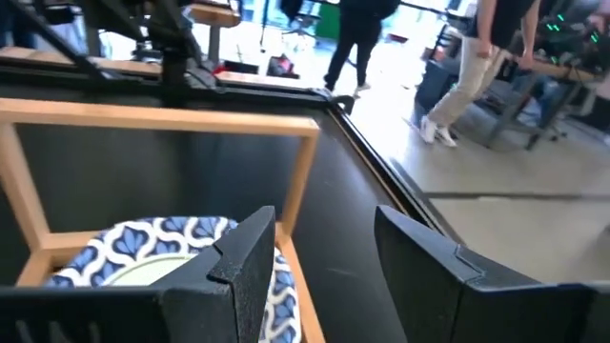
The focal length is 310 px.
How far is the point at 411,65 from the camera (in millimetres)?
4077

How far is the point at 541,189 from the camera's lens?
2486 millimetres

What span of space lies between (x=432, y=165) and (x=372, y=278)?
2.265 metres

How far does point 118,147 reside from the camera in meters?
0.474

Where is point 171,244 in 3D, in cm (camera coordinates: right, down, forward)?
(-11.9, 6.8, 27.7)

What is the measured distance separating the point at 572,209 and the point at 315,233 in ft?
9.304

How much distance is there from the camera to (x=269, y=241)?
0.296ft

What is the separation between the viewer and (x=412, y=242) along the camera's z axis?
0.256 ft

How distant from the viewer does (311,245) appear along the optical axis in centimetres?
39.0

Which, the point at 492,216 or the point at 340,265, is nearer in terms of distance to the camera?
the point at 340,265

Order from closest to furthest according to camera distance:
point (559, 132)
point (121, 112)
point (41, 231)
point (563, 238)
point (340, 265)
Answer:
point (121, 112) < point (41, 231) < point (340, 265) < point (563, 238) < point (559, 132)

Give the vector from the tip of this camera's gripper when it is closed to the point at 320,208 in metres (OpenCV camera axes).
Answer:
(0.014, 0.039, 0.349)

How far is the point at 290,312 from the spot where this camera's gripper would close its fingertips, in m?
0.155

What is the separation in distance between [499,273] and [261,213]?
0.210ft

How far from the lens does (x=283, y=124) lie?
0.910 ft

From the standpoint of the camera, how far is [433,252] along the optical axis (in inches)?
2.80

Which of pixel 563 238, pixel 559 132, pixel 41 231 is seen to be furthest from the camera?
pixel 559 132

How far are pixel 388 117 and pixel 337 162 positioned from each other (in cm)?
270.5

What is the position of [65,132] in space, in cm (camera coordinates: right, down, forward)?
(-37.2, -5.6, 47.8)

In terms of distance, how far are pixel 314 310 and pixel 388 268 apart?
0.818ft

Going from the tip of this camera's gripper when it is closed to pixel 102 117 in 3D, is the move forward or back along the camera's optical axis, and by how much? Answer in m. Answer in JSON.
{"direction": "forward", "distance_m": 0.117}

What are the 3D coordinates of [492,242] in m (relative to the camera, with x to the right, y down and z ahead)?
(1.102, 0.430, 1.795)

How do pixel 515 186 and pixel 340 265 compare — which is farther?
pixel 515 186

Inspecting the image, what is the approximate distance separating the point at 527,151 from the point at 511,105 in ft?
2.288

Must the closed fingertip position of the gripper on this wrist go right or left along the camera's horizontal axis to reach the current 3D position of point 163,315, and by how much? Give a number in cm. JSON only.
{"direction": "left", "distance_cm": 2.7}

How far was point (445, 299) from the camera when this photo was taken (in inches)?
2.55
